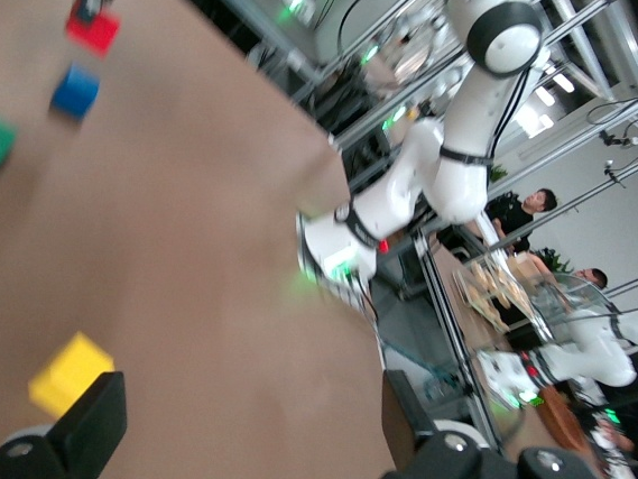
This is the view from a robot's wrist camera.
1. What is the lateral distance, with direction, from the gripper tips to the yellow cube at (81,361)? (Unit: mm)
193 mm left, approximately.
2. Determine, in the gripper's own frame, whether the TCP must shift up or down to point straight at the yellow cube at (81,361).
Shift down.
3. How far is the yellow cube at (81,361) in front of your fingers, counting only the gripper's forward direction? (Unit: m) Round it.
Something like 0.26 m.
